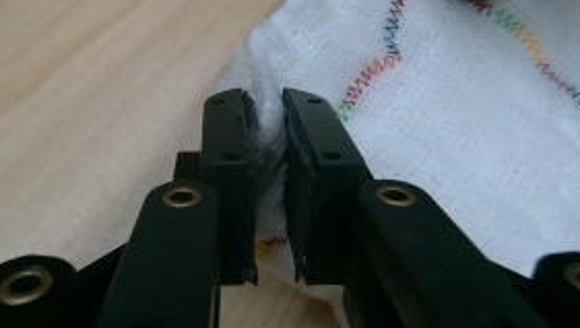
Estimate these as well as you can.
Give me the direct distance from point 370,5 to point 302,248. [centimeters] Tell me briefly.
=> Around 7.2 cm, point to point.
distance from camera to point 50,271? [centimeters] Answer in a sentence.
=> The depth is 6.0 cm.
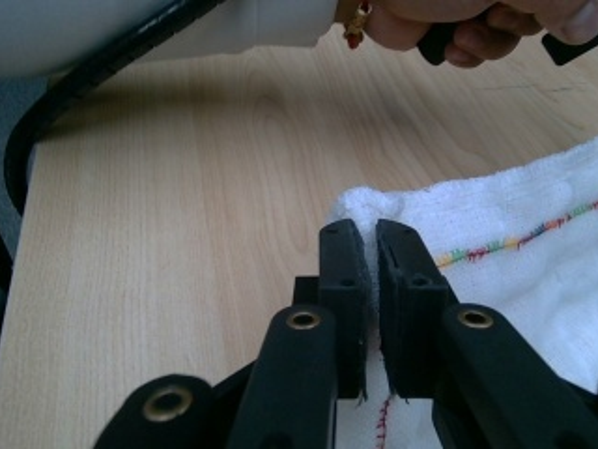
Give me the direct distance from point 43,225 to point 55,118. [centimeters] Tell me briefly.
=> Around 6.0 cm, point to point.
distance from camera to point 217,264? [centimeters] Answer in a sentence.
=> The depth is 19.4 cm.
